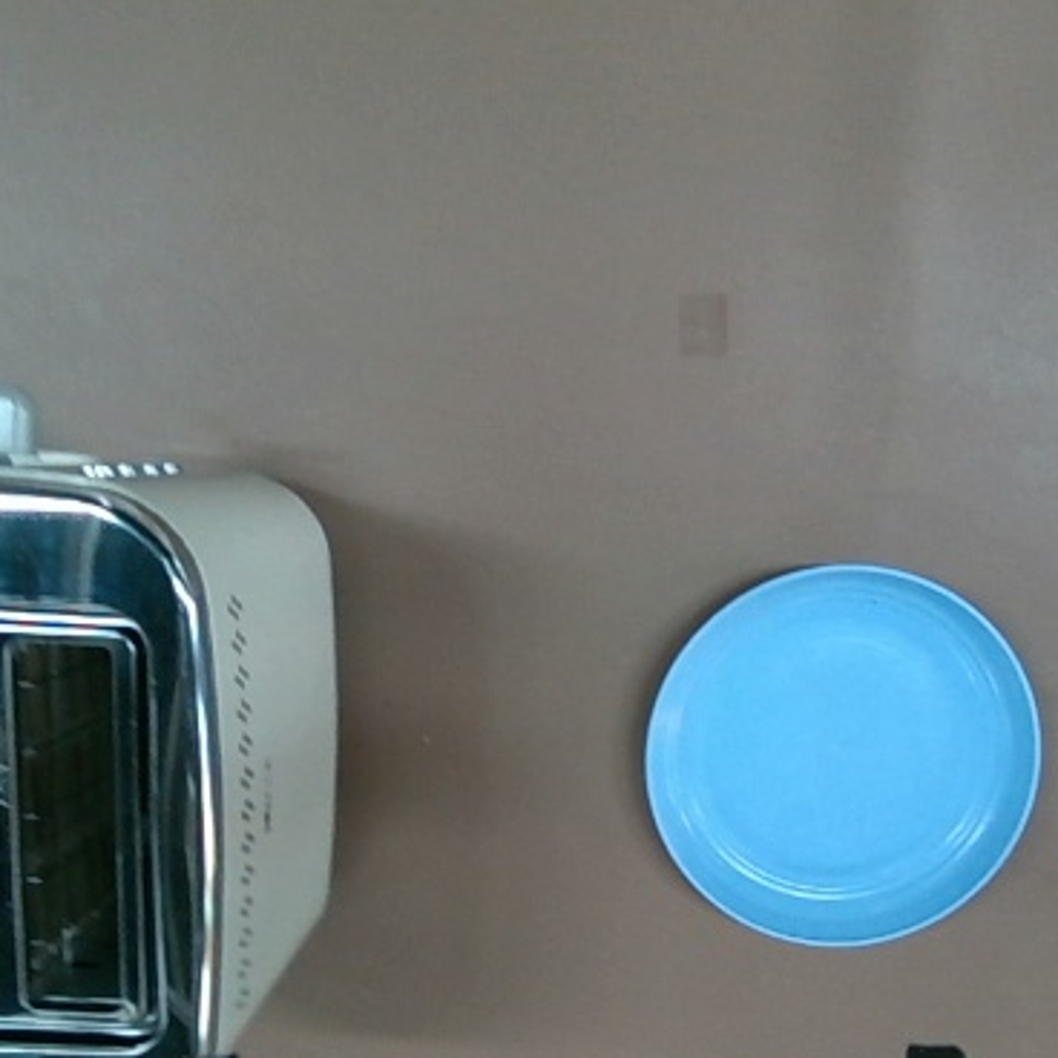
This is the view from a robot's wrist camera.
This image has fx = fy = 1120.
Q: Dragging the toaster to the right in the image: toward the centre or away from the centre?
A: toward the centre
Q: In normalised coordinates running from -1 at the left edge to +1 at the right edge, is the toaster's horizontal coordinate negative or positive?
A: negative
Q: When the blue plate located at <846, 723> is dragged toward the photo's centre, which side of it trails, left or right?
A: right
